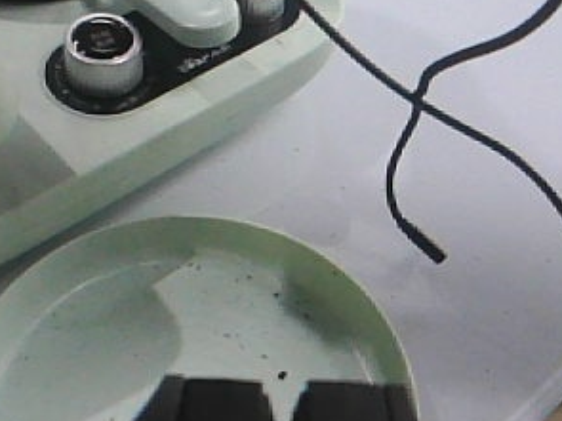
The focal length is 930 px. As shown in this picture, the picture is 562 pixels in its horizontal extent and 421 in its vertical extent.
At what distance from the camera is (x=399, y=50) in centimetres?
54.0

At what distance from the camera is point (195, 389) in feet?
0.354

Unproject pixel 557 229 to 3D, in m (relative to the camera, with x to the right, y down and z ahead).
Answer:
(0.140, 0.010, 0.473)

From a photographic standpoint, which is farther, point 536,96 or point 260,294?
point 536,96

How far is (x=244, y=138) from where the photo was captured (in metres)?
0.487

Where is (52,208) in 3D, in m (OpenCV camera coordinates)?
(-0.094, -0.001, 0.386)

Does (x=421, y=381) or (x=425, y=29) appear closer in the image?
(x=421, y=381)

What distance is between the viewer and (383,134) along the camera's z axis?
0.501 m

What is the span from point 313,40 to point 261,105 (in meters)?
0.040

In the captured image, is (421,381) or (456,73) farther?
(456,73)

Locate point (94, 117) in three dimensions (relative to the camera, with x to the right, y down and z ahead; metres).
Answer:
(-0.080, -0.040, 0.403)

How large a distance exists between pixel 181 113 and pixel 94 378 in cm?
12.0

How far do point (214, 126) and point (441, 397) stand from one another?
15.9 cm

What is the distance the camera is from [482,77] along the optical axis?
21.05 inches

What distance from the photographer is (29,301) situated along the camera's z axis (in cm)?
39.7

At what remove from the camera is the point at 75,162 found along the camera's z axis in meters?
0.388

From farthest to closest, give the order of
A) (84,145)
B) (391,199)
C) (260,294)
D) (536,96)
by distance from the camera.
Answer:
(536,96)
(391,199)
(260,294)
(84,145)

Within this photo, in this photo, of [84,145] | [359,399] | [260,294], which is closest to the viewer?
[359,399]

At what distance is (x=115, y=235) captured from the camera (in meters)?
0.416

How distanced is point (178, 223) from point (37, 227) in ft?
0.211

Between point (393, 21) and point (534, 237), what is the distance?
16.3cm

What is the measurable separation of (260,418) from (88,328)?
1.021 ft

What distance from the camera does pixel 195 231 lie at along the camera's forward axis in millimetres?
426
